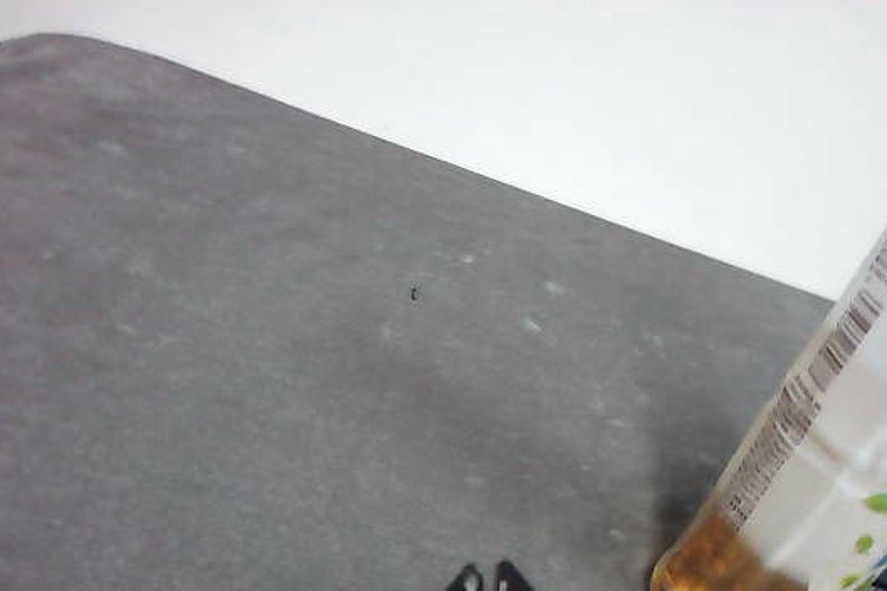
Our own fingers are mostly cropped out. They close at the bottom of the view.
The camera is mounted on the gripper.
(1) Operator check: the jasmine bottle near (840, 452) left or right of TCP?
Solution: Pretty sure it's right.
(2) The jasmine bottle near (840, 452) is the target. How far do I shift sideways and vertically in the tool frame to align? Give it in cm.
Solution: Move the gripper 10.7 centimeters right and 2.5 centimeters down.
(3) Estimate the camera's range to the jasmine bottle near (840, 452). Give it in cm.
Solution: Maybe 23.5 centimeters.
